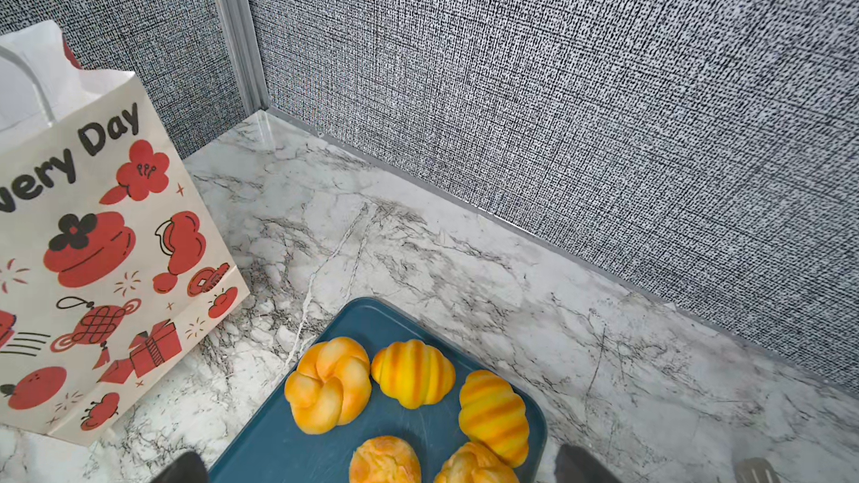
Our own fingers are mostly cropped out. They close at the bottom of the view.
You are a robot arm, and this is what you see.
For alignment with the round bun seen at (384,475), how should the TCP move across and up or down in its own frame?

right 2 millimeters; down 218 millimeters

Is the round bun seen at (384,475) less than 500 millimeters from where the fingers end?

yep

